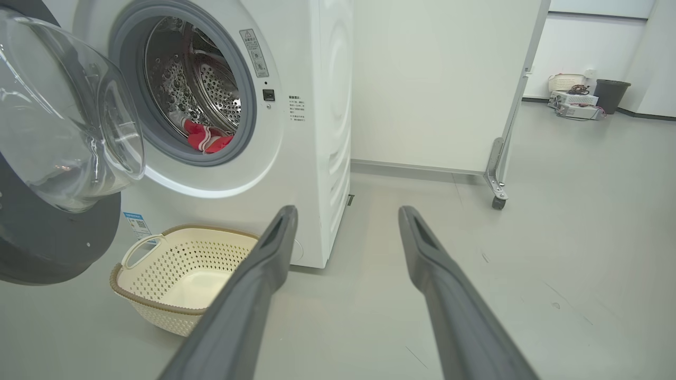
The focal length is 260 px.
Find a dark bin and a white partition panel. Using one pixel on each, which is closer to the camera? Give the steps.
Dark bin: at (612, 95), depth ≈ 219.4 cm
White partition panel: at (433, 79), depth ≈ 94.9 cm
Comparison: 94.9 < 219.4
Answer: white partition panel
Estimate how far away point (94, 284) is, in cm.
68.4
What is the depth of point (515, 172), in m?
1.312
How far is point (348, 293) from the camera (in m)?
0.687
